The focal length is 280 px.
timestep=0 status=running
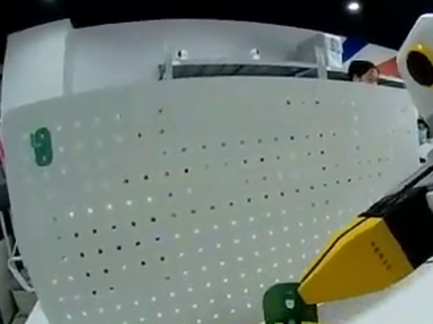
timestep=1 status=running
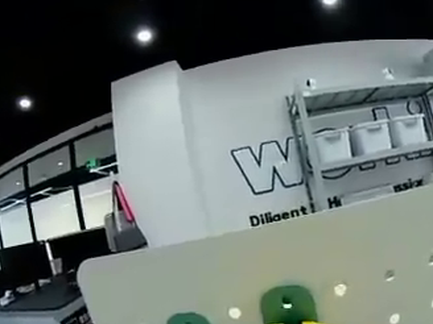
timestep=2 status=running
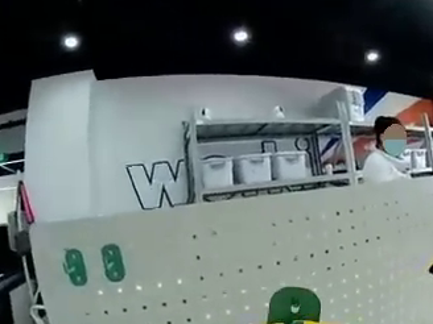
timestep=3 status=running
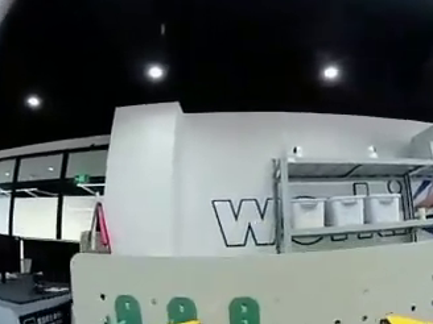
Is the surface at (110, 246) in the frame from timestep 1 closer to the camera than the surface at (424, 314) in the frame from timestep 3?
nope
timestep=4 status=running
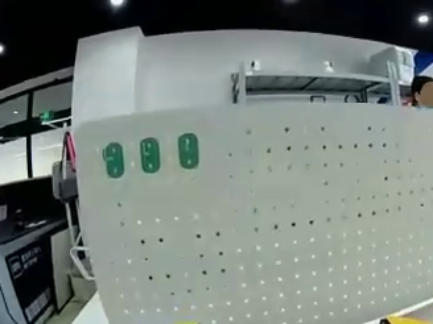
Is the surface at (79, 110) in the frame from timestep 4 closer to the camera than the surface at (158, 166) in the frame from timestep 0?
nope
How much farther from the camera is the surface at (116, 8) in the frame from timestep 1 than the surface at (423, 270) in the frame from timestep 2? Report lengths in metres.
1.90 m
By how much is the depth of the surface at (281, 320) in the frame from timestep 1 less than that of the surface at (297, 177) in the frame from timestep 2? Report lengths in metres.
2.28 m
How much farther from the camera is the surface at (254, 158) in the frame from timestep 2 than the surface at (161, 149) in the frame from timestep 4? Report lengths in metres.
1.99 m
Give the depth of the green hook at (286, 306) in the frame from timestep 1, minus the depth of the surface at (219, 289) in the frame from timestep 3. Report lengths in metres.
-0.10 m
